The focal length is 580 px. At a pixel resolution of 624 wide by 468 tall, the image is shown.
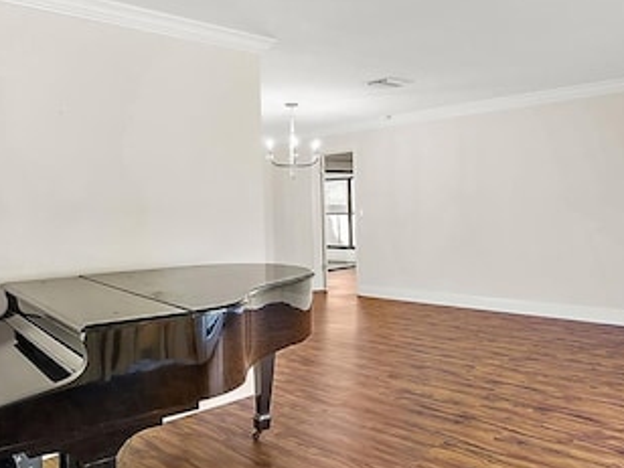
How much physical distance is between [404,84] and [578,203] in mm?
2238

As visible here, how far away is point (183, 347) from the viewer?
7.02 ft

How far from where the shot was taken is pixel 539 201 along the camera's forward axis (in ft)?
19.9

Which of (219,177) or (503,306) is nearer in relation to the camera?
(219,177)

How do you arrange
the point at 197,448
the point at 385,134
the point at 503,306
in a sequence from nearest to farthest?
the point at 197,448
the point at 503,306
the point at 385,134

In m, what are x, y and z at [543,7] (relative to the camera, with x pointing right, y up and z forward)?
(1.36, 1.33, 3.16)

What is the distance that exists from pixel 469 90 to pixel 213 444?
406 centimetres

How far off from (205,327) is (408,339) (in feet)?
12.1

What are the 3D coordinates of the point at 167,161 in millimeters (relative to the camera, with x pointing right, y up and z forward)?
(-843, 455, 3712)

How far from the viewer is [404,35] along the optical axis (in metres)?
3.79

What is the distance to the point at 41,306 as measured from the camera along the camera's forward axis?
2.49 meters

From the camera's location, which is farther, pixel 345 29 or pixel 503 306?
pixel 503 306

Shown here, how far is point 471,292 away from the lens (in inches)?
270

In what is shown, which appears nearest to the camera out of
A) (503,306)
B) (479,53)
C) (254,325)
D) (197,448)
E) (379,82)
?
(254,325)

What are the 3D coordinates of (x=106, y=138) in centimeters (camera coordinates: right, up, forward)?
(-112, 55, 350)

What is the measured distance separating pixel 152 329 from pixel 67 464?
3.41 feet

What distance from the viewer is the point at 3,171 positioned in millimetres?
3201

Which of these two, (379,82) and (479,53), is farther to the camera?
(379,82)

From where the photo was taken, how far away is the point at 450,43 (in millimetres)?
3971

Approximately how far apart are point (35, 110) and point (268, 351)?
1798 millimetres

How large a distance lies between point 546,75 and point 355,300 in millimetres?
3958

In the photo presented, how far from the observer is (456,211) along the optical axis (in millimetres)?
6927

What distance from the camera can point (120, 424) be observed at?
210 cm
